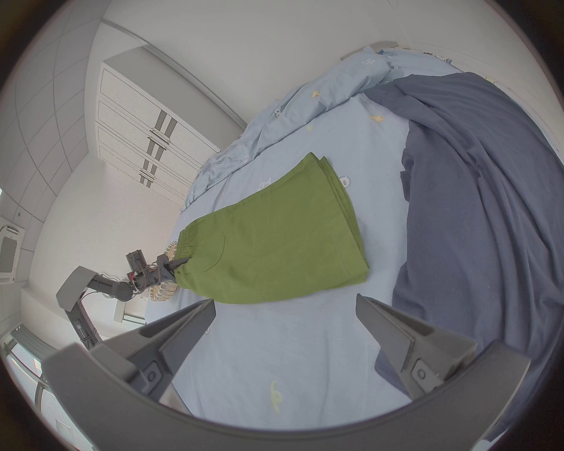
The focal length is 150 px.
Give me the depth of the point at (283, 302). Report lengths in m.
0.217 meters
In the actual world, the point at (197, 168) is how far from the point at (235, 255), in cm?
155.5 centimeters
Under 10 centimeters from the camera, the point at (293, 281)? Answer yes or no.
no
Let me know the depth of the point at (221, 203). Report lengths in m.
0.587 meters
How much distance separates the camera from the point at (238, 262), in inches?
11.6 inches
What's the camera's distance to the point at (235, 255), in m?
0.314 meters
